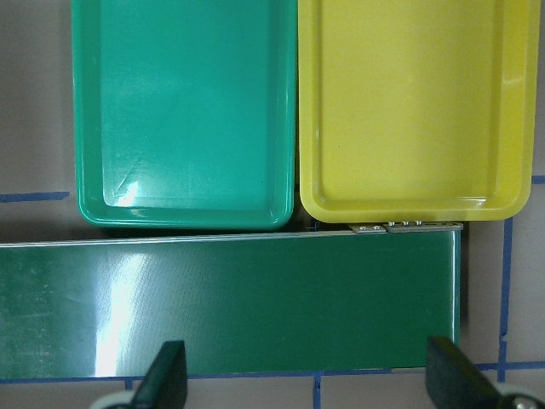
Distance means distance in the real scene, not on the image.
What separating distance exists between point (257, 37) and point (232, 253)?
251 mm

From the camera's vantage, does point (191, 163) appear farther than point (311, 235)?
Yes

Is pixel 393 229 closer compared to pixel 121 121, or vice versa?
pixel 393 229

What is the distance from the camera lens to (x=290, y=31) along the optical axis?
0.45 m

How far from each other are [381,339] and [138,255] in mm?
276

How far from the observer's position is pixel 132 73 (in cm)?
46.7

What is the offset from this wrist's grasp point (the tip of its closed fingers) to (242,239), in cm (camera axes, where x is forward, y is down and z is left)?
(25.6, -2.1, 4.5)

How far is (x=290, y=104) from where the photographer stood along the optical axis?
45.2 centimetres

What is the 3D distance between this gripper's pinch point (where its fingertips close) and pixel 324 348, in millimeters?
290

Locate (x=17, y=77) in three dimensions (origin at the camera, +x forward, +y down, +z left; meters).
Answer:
(0.472, -0.153, 0.308)

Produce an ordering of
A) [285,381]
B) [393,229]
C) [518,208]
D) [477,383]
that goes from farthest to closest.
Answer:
[285,381]
[518,208]
[393,229]
[477,383]

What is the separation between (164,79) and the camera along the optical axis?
46.8cm

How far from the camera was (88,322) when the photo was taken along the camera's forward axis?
0.43 metres

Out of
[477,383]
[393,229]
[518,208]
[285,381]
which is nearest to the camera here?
[477,383]

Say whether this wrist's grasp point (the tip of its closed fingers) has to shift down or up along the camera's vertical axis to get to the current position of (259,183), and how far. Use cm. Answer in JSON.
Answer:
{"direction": "up", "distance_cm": 8.3}

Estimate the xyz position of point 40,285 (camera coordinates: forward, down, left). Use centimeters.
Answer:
(42.8, 8.7, 25.3)

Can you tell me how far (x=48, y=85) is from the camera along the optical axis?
473 mm

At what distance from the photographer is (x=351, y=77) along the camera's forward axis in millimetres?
466

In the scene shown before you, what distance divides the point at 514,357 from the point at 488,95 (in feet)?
1.09

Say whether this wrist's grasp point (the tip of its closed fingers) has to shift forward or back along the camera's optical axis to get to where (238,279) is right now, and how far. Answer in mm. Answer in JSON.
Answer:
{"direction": "forward", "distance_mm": 262}

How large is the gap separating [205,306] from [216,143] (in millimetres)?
189

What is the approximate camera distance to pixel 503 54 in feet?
1.50

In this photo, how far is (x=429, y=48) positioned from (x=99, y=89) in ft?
1.28

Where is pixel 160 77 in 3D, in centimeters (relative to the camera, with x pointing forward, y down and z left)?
(46.7, -15.0, 13.4)

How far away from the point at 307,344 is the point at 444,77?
0.34 meters

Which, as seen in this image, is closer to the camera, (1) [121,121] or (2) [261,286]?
(2) [261,286]

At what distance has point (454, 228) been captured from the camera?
417 millimetres
